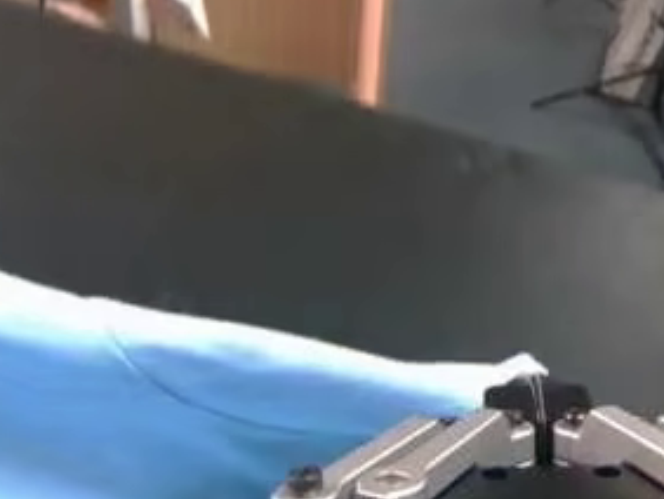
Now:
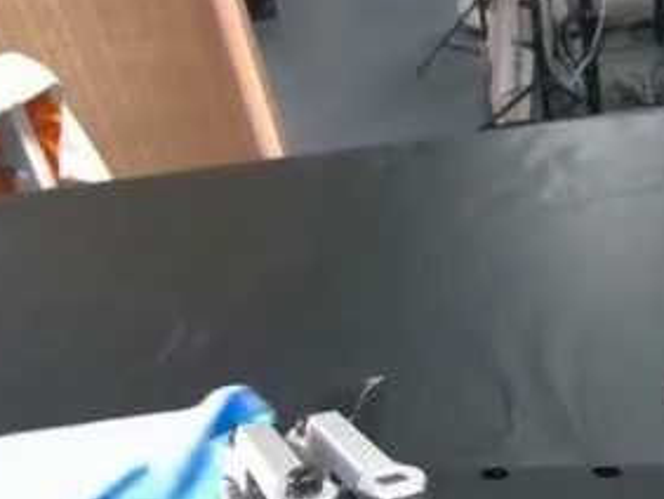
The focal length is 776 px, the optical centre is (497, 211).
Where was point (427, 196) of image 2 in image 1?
[501, 237]
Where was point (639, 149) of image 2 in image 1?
out of view
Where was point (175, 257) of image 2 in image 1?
[196, 190]
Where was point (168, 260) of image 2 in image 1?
[187, 190]
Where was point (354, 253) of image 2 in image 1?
[391, 281]
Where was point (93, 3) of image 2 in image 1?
out of view
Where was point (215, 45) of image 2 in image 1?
out of view
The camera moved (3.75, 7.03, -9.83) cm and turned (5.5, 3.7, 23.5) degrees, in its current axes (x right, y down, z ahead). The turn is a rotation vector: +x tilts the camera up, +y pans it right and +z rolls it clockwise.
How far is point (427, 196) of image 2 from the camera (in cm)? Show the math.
Match in image 1: (501, 237)
Lens distortion: small
With the camera's turn undone = (501, 237) rotated by (-5.5, -3.7, -23.5) degrees = (477, 316)
Parallax in y = 316 - 196 = 120 px
Pixels from centre = 316 - 211 = 105 px
Depth = (focal length · move down - pixels from centre · move ahead) / parallax = (776 · 7.03 - 105 · (-9.83)) / 120 = (5455.28 - (-1032.15)) / 120 = 6487.43 / 120 = 54.1 cm
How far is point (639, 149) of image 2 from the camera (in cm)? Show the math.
Match in image 1: out of view, so can't triangulate
Depth ≈ 55.5 cm
